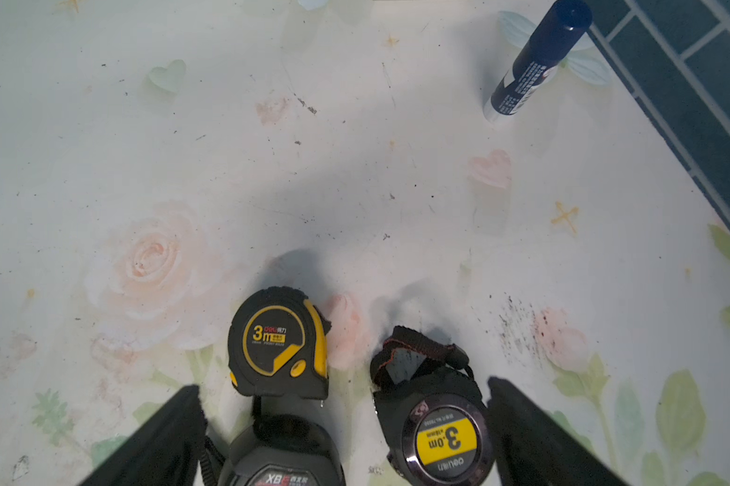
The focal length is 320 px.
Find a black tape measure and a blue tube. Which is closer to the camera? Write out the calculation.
Black tape measure: pixel (431, 410), depth: about 17.6 cm
Blue tube: pixel (565, 23), depth: about 19.7 cm
Comparison: 17.6 < 19.7
Closer: black tape measure
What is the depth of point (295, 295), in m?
0.206
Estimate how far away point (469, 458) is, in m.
0.172
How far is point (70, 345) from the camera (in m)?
0.227
